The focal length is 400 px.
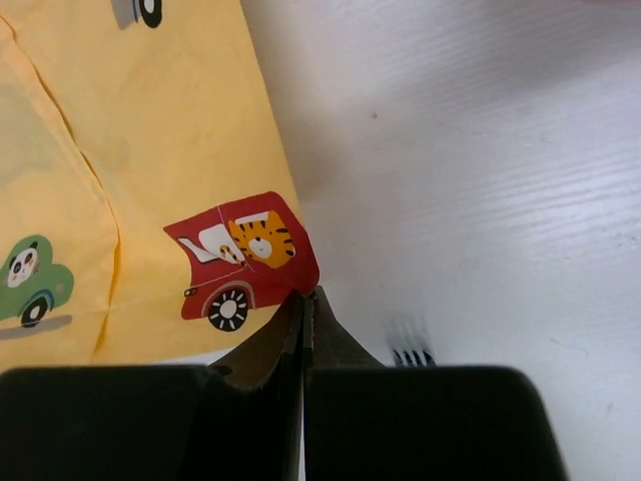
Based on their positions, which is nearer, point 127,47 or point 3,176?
point 127,47

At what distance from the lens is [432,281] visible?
0.20m

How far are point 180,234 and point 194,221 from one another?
1.3 cm

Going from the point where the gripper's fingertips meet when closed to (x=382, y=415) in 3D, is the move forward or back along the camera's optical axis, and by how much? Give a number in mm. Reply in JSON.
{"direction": "back", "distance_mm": 118}

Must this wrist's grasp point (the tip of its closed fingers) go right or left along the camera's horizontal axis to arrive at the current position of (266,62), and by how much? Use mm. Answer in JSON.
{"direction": "left", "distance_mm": 19}

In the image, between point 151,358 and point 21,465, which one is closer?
point 21,465

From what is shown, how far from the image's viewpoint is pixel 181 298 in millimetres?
218

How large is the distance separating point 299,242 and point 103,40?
122mm

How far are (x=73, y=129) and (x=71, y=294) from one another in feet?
0.32

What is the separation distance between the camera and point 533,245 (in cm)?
18.5

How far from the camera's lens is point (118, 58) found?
171 millimetres

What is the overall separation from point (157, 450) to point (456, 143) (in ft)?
0.55

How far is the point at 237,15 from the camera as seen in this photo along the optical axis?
0.15 meters

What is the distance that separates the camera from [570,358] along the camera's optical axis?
21.0cm

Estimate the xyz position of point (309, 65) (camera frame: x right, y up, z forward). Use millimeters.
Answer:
(-5, 75, 167)

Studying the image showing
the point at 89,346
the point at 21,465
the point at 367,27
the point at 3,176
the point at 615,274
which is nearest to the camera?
the point at 21,465

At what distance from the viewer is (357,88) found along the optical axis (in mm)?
168

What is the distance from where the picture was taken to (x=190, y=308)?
8.49 inches

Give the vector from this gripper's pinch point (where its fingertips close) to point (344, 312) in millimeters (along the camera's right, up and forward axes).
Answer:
(17, -20, 76)

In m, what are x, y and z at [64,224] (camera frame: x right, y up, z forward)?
(-0.143, 0.010, 0.218)

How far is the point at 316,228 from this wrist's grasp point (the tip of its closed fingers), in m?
0.06

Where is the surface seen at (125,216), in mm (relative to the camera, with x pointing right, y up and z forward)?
(-105, 14, 210)

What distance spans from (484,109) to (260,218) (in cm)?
10.5

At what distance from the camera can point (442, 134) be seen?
170mm

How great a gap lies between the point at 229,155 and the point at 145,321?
0.374 ft

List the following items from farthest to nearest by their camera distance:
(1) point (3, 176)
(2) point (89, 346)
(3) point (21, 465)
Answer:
(2) point (89, 346) → (1) point (3, 176) → (3) point (21, 465)
